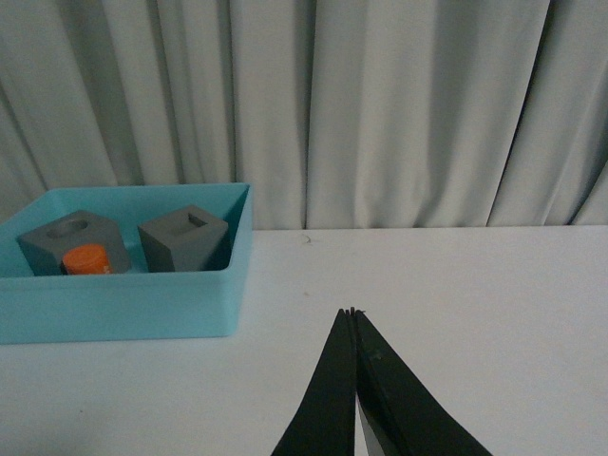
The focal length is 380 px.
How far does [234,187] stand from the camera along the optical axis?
0.596m

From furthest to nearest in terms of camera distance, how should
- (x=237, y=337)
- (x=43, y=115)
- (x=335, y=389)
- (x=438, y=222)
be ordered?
(x=438, y=222)
(x=43, y=115)
(x=237, y=337)
(x=335, y=389)

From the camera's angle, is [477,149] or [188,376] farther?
[477,149]

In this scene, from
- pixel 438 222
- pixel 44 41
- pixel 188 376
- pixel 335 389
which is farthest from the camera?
pixel 438 222

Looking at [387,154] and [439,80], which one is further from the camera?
[387,154]

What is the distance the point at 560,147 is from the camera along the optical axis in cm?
57.8

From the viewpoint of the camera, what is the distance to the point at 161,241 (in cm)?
48.1

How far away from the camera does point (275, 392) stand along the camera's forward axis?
389 millimetres

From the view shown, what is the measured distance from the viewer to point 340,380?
0.237 ft

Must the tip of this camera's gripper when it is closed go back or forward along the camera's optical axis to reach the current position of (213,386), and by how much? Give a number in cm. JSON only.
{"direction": "forward", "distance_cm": 29.7}

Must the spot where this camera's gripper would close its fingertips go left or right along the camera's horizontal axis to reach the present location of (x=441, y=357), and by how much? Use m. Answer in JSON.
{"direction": "right", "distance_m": 0.147}

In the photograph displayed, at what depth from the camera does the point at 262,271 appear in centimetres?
57.1

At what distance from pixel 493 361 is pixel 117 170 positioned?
61.0cm

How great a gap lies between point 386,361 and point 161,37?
1.870 feet

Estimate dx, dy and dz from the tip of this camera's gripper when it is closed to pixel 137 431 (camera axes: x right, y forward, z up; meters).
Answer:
(-0.165, 0.252, -0.165)

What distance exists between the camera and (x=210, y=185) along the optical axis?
0.594 m

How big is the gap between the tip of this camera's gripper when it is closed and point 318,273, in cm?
46.9

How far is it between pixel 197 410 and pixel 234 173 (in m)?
0.370

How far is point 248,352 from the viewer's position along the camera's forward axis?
436 millimetres

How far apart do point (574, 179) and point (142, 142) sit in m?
0.703

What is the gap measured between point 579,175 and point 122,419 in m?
0.742

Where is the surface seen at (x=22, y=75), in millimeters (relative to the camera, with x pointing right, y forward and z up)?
(-390, 518, 218)

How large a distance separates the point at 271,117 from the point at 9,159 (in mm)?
435

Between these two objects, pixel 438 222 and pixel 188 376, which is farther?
pixel 438 222

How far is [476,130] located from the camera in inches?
22.32

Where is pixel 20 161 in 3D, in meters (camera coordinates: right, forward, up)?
(-0.460, 0.606, 0.115)

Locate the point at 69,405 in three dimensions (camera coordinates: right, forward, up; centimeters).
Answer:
(-23.6, 37.7, -17.4)
